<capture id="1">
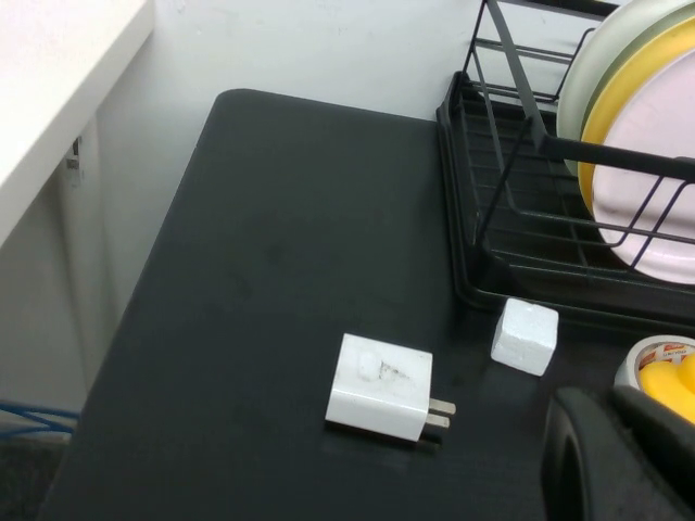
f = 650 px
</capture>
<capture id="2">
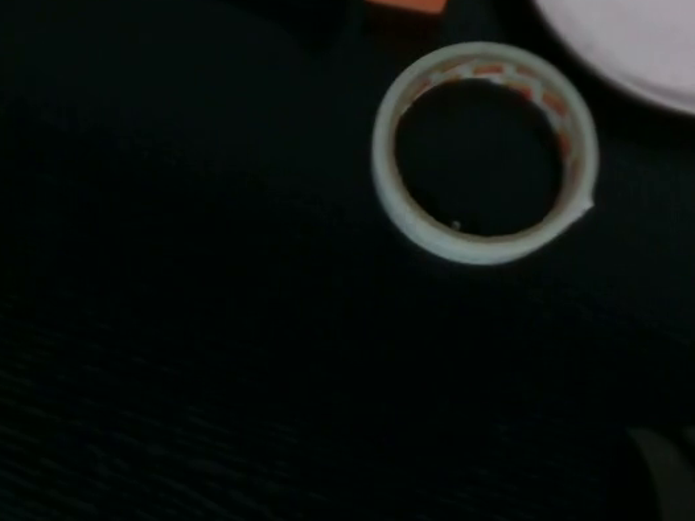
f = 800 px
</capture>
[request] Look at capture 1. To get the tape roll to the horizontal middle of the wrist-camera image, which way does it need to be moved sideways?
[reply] Left.
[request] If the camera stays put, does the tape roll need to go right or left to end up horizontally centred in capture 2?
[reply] Left.
